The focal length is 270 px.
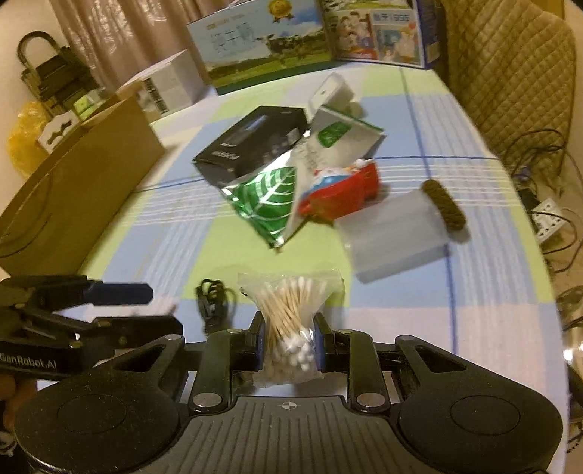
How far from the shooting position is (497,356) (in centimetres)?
13.3

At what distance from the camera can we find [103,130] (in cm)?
33.3

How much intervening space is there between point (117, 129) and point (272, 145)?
0.270 metres

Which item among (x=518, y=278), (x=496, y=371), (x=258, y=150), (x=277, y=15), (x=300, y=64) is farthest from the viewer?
(x=300, y=64)

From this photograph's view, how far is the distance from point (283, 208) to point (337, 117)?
14.6cm

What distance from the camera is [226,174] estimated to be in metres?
0.287

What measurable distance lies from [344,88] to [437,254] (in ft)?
0.804

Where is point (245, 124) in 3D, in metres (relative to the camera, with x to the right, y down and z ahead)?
(-0.058, -0.143, 0.329)

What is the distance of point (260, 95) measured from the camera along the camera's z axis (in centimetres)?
50.9

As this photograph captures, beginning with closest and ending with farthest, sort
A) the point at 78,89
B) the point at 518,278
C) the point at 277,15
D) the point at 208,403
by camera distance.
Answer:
the point at 208,403
the point at 518,278
the point at 277,15
the point at 78,89

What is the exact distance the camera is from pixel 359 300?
192mm

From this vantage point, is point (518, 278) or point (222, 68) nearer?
point (518, 278)

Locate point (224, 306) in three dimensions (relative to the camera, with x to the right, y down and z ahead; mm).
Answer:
(-54, 56, 216)

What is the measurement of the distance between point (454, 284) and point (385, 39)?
19.85 inches

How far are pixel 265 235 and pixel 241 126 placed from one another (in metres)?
0.166

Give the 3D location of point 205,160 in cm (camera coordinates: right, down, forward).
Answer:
(-9.8, -8.9, 30.1)

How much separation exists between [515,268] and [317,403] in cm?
20.3

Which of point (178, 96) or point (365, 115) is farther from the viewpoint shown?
point (178, 96)

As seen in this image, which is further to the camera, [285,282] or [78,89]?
[78,89]

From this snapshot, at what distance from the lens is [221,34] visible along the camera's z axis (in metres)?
0.466

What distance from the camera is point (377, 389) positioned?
5.9cm

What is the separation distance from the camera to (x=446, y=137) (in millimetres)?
285

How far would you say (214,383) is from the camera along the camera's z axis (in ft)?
0.202
